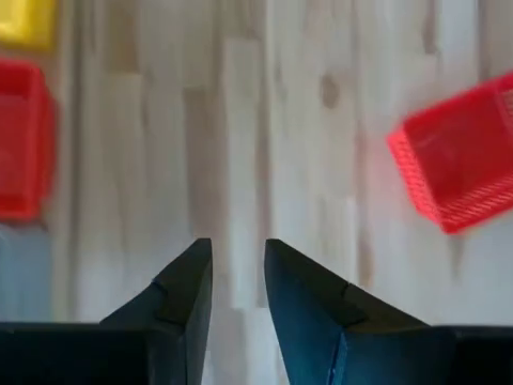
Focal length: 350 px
Does shifting the yellow basket seen at <26, 28> leftward increase its distance from the gripper? Yes or no?
Answer:
yes
Which vertical direction in the image leads the gripper toward the yellow basket seen at <26, 28>?
Answer:
up
